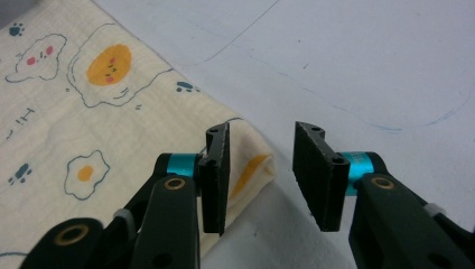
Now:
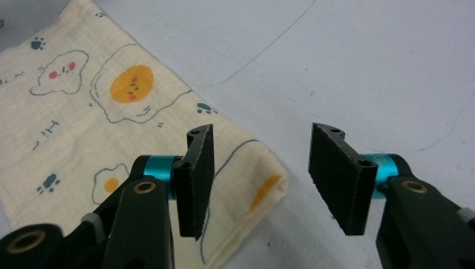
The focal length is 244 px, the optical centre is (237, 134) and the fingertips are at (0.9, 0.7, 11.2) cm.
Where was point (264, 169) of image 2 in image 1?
[248, 149]
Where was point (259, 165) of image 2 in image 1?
[242, 145]
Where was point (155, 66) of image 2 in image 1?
[133, 45]
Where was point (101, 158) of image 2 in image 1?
[76, 145]
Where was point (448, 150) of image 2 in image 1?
[463, 123]
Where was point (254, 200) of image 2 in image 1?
[237, 184]
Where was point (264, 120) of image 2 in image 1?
[251, 97]
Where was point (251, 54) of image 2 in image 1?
[239, 28]
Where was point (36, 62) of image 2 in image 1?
[14, 48]
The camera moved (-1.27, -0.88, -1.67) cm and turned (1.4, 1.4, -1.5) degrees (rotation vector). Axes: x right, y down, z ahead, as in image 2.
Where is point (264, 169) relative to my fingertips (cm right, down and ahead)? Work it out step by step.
In image 1: (248, 149)
Lens distortion: small
Without the rotation = (248, 149) rotated by (-1.4, -1.4, 1.5) degrees = (242, 155)
Shift in x = 242 - 264 = -22 px
Pixels from centre = 242 - 237 = 5 px
Depth = (focal length × move right - pixels from centre × move ahead) / shift = (244 × (-1.27) - 5 × (-1.67)) / (-22) = (-309.88 - (-8.35)) / (-22) = -301.53 / (-22) = 13.7 cm
Right of the camera = (x - centre x) × depth / focal length = (264 - 237) × 13.7 / 244 = 1.5 cm
Down from the camera = (y - centre y) × depth / focal length = (169 - 134) × 13.7 / 244 = 2.0 cm
Offset = (right, down, depth) - fingertips = (1.5, 2.0, 13.7) - (0.9, 0.7, 11.2) = (0.6, 1.3, 2.5) cm
Is that point where the fingertips would close? no
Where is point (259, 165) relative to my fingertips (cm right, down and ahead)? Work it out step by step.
In image 1: (242, 145)
Lens distortion: small
Without the rotation = (242, 145) rotated by (-1.4, -1.4, 1.5) degrees = (236, 151)
Shift in x = 236 - 259 = -23 px
Pixels from centre = 236 - 237 = -1 px
Depth = (focal length × move right - pixels from centre × move ahead) / shift = (244 × (-1.27) - (-1) × (-1.67)) / (-23) = (-309.88 - 1.67) / (-23) = -311.55 / (-23) = 13.5 cm
Right of the camera = (x - centre x) × depth / focal length = (259 - 237) × 13.5 / 244 = 1.2 cm
Down from the camera = (y - centre y) × depth / focal length = (165 - 134) × 13.5 / 244 = 1.7 cm
Offset = (right, down, depth) - fingertips = (1.2, 1.7, 13.5) - (0.9, 0.7, 11.2) = (0.3, 1.0, 2.3) cm
Is that point where the fingertips would close? no
